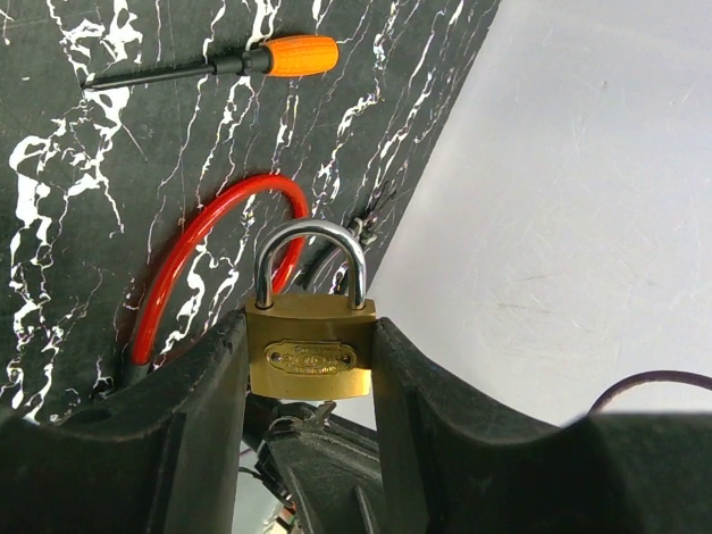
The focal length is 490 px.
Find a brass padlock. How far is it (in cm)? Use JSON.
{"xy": [307, 328], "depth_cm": 14.1}
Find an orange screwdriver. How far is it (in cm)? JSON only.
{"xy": [296, 56], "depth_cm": 33.2}
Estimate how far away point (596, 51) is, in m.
0.585
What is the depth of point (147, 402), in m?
0.080
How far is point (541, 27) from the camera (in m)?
0.612
